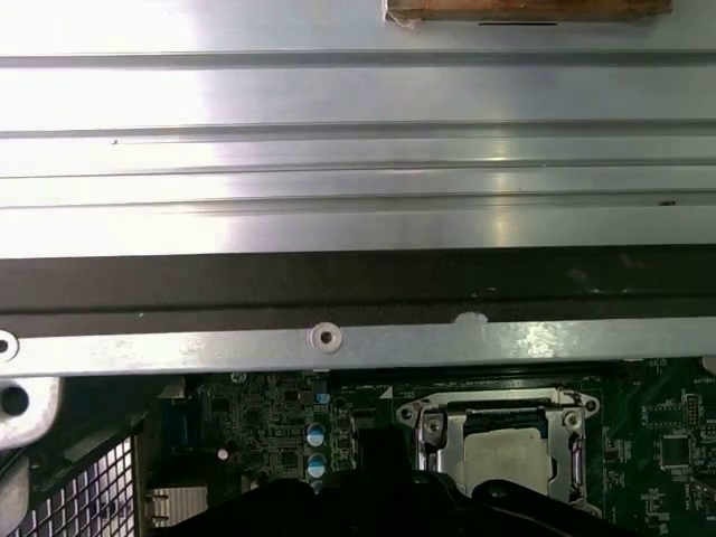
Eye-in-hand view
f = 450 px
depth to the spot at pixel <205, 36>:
24 centimeters
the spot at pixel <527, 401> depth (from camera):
22 centimeters
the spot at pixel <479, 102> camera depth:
25 centimeters
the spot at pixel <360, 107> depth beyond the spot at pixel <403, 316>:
17 centimeters
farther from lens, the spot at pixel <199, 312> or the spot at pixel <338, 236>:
the spot at pixel <338, 236>
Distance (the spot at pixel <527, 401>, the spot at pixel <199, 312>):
19 centimeters
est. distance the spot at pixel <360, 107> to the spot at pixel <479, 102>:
7 centimeters
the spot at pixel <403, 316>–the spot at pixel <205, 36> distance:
23 centimeters
